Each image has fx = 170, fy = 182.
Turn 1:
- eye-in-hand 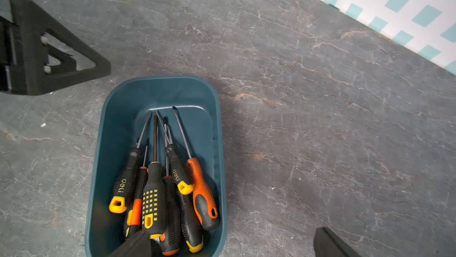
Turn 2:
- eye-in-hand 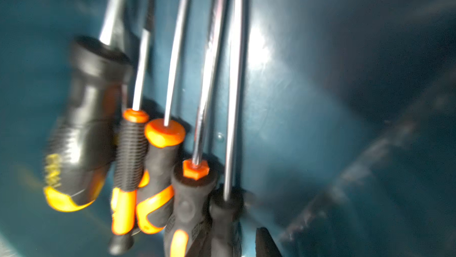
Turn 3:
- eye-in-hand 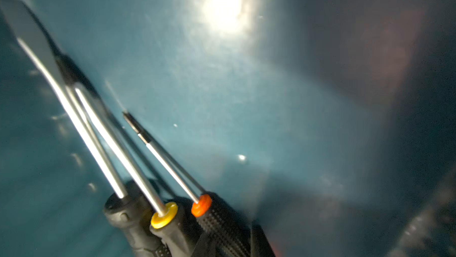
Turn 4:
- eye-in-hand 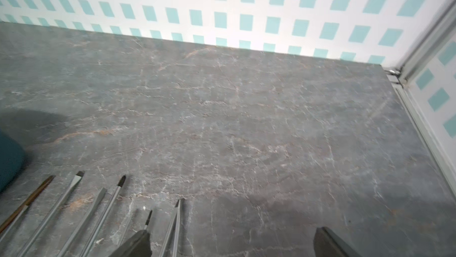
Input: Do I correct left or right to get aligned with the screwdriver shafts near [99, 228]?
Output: left
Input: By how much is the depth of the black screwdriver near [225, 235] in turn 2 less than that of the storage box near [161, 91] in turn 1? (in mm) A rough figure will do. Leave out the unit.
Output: 183
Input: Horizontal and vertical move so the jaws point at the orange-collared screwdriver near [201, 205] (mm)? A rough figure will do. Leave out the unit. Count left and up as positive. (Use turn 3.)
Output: [+21, +23]
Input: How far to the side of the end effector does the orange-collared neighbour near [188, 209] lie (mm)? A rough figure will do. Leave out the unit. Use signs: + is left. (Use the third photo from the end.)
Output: +29
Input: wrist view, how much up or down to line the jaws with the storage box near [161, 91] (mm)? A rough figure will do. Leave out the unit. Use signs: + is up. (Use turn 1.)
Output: +38
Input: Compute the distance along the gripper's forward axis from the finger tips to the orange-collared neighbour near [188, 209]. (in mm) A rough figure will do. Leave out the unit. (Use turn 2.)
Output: 8
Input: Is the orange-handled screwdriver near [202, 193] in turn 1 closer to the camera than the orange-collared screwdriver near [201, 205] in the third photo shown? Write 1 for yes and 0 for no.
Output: 0
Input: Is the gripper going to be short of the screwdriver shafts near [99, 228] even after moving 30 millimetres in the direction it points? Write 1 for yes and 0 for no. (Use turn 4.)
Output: 1
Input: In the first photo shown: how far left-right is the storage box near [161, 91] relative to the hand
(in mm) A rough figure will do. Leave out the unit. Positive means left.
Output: +126
